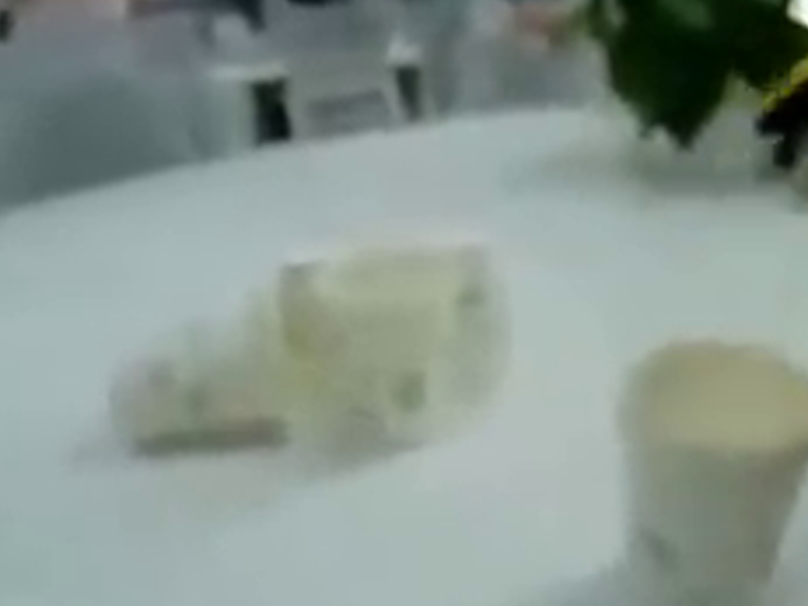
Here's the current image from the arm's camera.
The white paper cup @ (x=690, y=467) remains still. In the picture, must the plant travel down or up to get to it? Answer: down
right or left: to end up in the horizontal centre of the frame, which way does the white paper cup move? Answer: left
Say right or left: which way should the plant move to be centred horizontally in this photo? Answer: left
Depth check: is the white paper cup closer to or farther from the camera than the plant is? Answer closer or farther. Answer: closer
